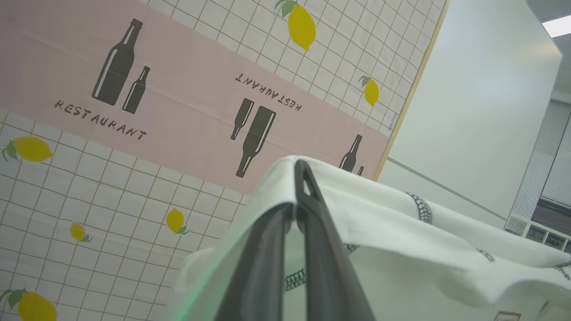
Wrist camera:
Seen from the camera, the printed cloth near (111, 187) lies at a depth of 493 mm.
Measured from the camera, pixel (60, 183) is 469 mm away.
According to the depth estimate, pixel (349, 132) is 620 mm from the camera.
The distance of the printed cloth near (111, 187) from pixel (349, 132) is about 608 mm.
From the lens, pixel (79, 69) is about 454 mm away.
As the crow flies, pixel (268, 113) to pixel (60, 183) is 494 mm.
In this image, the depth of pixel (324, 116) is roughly 597 mm.
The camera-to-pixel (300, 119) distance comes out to 582 mm.
